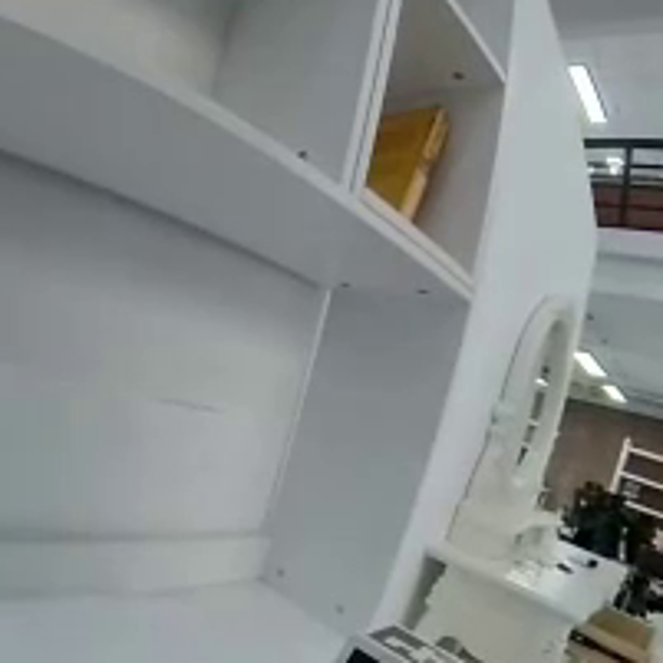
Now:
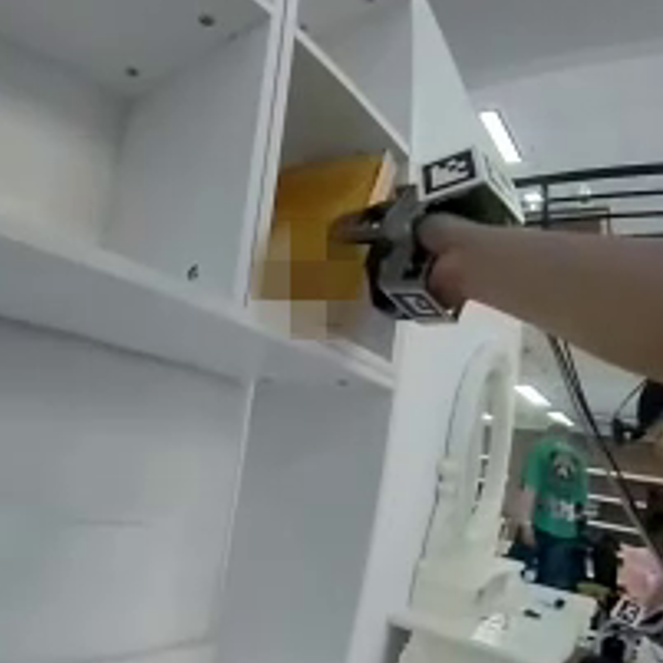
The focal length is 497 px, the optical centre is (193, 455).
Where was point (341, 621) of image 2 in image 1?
[395, 523]
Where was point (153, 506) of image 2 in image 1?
[226, 395]
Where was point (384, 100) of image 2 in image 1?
[487, 30]
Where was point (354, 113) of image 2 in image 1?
[459, 37]
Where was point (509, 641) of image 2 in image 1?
[541, 587]
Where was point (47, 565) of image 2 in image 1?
[125, 437]
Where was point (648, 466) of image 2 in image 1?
out of view
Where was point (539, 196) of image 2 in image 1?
[621, 159]
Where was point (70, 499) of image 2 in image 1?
[153, 376]
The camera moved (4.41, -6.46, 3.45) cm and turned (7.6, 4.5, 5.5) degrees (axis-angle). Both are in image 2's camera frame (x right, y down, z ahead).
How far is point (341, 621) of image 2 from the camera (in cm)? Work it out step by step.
Same point in image 1: (395, 523)
Lens distortion: too large to triangulate
Depth ≈ 64.3 cm
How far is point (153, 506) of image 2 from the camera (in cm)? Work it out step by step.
Same point in image 1: (226, 395)
Lens distortion: small
Without the rotation = (226, 395) rotated by (-7.6, -4.5, -5.5) degrees = (184, 460)
Parallax in y = 460 - 506 = -46 px
Pixels from centre = 460 - 455 = 5 px
Depth = (focal length · move down - pixels from centre · move ahead) / parallax = (497 · (-6.46) - 5 · 3.45) / (-46) = (-3210.62 - 17.25) / (-46) = -3227.87 / (-46) = 70.2 cm
